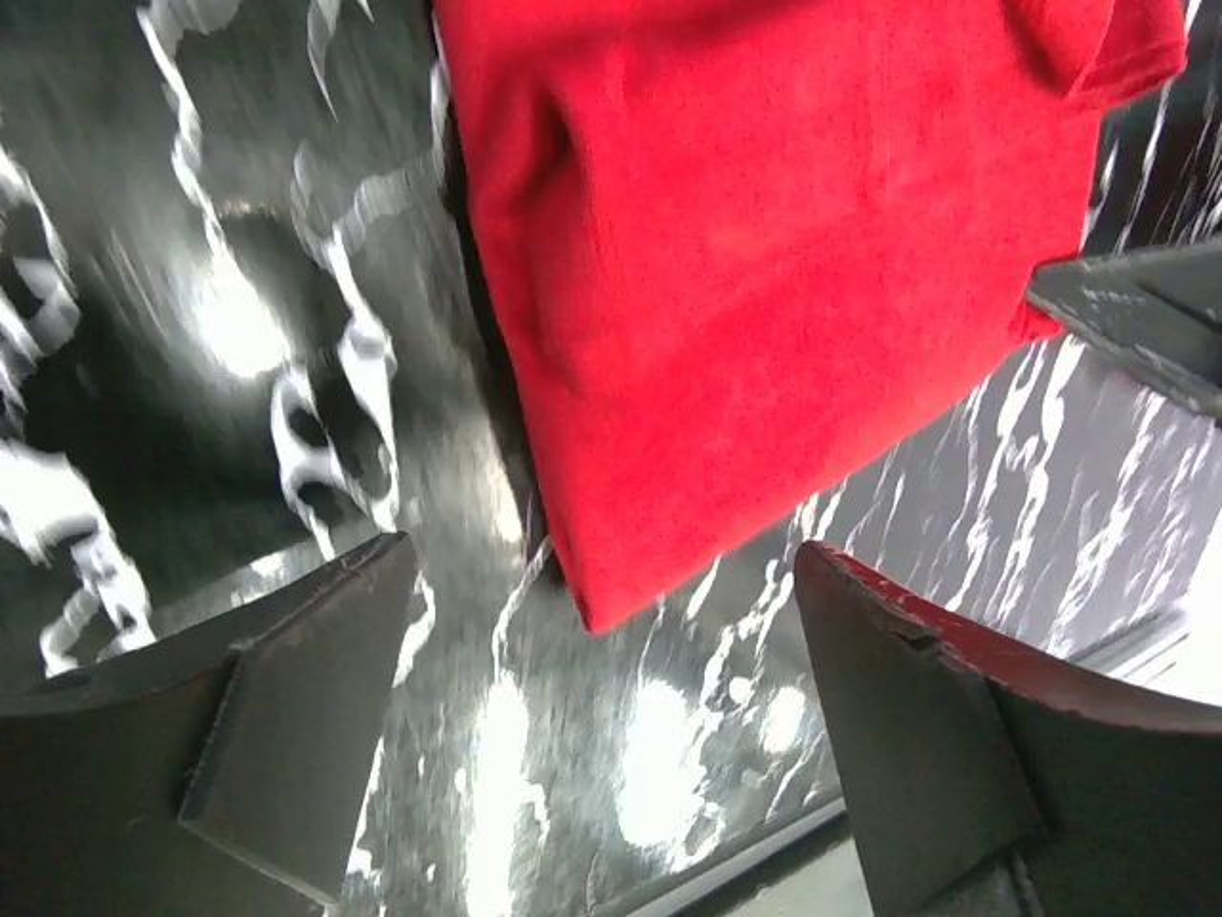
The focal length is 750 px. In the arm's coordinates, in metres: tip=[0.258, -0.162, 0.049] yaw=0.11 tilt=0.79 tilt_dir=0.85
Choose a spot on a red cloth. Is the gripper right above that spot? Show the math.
Red cloth: pixel (766, 220)
Where the gripper would land: (503, 495)
Offset right in the picture ≈ 0.065 m
Offset up in the picture ≈ 0.063 m
Picture right, in the arm's axes = (cos(yaw), sin(yaw)) = (cos(0.11), sin(0.11)) = (0.994, 0.110)
Picture up, in the arm's axes = (-sin(yaw), cos(yaw)) = (-0.110, 0.994)
Move = offset right * picture right + offset up * picture up = 0.065 * (0.994, 0.110) + 0.063 * (-0.110, 0.994) = (0.058, 0.070) m
New position = tip + move = (0.258, -0.162) + (0.058, 0.070) = (0.316, -0.092) m
Distance to move = sqrt(0.058^2 + 0.070^2) = 0.091 m
Lined up (within 0.02 m)? 0.091 >= 0.02, so no
